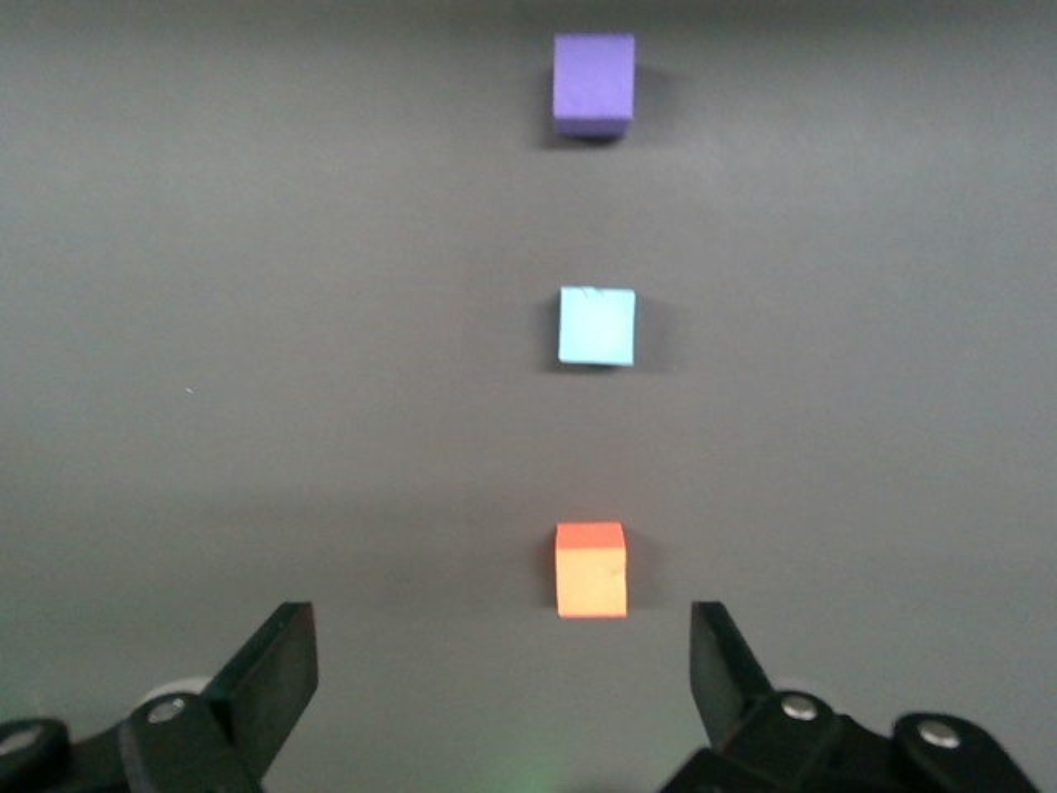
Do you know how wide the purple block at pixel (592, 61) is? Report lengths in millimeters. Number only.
61

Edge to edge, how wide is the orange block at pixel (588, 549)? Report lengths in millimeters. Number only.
59

